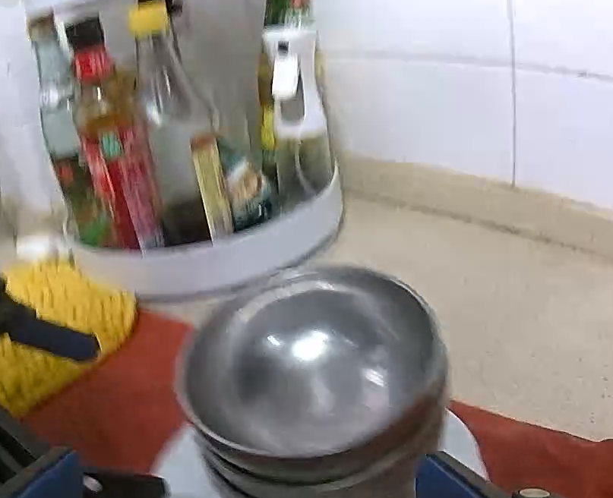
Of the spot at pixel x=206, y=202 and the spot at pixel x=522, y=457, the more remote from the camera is the spot at pixel x=206, y=202.
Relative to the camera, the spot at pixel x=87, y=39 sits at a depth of 45.1 centimeters.
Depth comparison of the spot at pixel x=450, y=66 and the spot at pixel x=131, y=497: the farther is the spot at pixel x=450, y=66.
